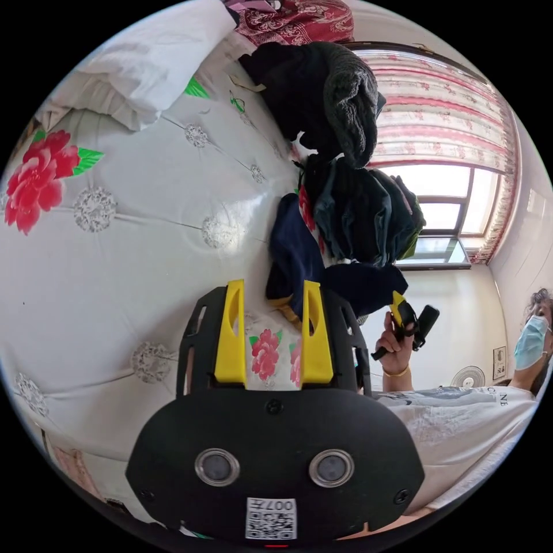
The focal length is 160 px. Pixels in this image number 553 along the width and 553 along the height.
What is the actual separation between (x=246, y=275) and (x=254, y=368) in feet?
0.40

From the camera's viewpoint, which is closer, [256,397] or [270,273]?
[256,397]

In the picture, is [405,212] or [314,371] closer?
[314,371]

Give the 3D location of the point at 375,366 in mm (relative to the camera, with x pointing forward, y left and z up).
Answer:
(1512, -1121, -979)

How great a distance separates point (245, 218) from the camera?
0.641ft

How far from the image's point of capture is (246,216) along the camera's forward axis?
0.645 feet

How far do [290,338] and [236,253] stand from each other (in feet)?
0.63

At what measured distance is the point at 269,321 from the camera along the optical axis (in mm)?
235

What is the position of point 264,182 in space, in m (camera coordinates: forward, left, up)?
(0.234, 0.023, 0.160)

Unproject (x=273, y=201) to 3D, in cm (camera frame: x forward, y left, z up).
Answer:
(25.9, 0.7, 13.7)

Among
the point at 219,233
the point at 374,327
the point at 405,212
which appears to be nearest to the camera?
the point at 219,233

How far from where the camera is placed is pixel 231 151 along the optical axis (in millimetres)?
166

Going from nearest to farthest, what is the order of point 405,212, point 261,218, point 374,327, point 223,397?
1. point 223,397
2. point 261,218
3. point 405,212
4. point 374,327

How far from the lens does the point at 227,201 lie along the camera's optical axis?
167 millimetres

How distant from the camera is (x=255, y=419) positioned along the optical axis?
4.2cm

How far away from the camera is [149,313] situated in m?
0.09

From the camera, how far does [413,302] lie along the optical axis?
1.58 meters

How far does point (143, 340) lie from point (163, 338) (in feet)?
0.05

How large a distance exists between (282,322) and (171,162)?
10.37 inches

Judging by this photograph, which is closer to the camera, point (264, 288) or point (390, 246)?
point (264, 288)

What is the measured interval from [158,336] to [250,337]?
116mm

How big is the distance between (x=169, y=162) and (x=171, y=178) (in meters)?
0.02

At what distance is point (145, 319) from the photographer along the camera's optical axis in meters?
0.09
